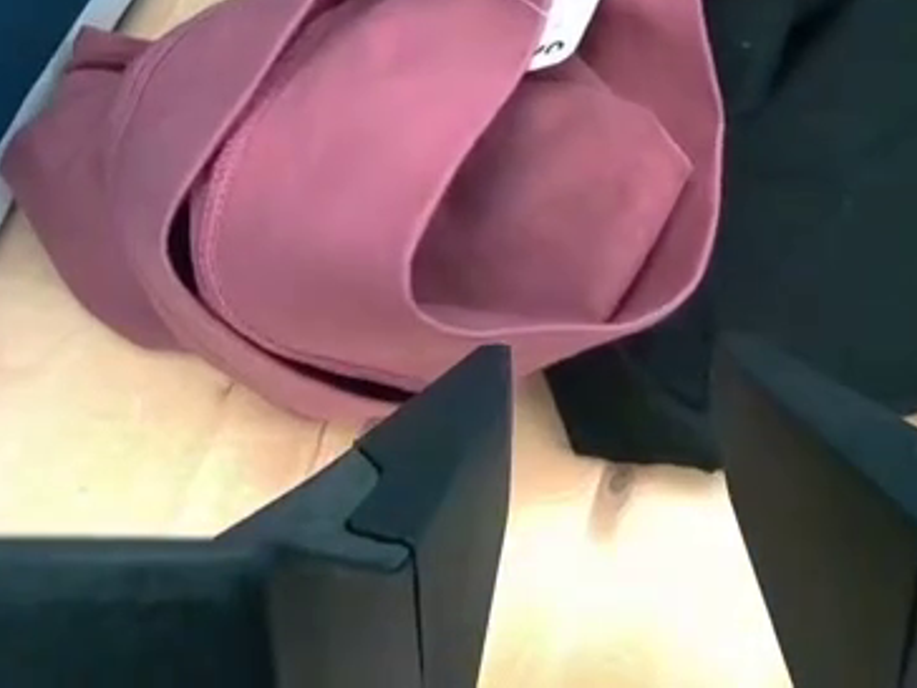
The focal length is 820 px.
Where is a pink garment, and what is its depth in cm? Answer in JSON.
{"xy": [331, 197], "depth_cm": 14.5}
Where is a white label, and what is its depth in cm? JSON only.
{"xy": [573, 3], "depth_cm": 19.1}
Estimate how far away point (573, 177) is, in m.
0.166
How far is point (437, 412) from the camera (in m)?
0.081
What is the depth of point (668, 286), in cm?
16.0
